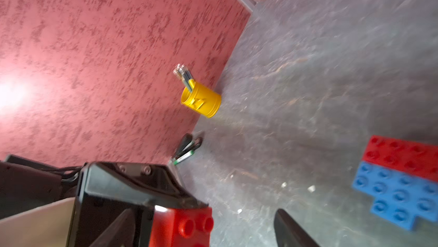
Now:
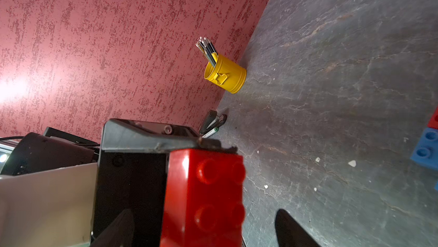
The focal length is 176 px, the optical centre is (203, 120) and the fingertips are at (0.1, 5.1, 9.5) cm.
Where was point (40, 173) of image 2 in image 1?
[20, 215]
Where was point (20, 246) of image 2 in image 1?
out of view
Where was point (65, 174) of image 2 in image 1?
[43, 213]
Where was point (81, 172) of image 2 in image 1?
[58, 210]
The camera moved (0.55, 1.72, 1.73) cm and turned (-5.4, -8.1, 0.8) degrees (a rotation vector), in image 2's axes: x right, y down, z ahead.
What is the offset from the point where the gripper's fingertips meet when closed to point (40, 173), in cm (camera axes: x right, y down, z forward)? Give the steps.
Same point in image 1: (20, 215)
Lens distortion: small
Without the rotation = (20, 215) rotated by (5.4, 8.1, -0.8) degrees = (72, 187)
Parallax in x = 72 - 40 = 32 px
Pixels from centre = 72 - 203 = -131 px
Depth = (focal length * move right - pixels from centre * move ahead) / parallax = (176 * 0.55 - (-131) * 1.73) / 32 = (96.8 - (-226.63)) / 32 = 323.43 / 32 = 10.1 cm
Right of the camera ~ -9.4 cm
Down from the camera ~ 2.8 cm
From the fingertips = (right, down, depth) - fingertips = (-9.4, 2.8, 10.1) - (0.1, 5.1, 9.5) = (-9.5, -2.3, 0.6) cm
Between the fingers? no
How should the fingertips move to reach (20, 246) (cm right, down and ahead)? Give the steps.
Same point in image 1: out of view, so can't triangulate
Estimated depth ~ 9.4 cm
Right of the camera ~ -9.8 cm
Down from the camera ~ 6.3 cm
From the fingertips = (right, down, depth) - fingertips = (-9.8, 6.3, 9.4) - (0.1, 5.1, 9.5) = (-9.9, 1.2, -0.1) cm
Between the fingers? no
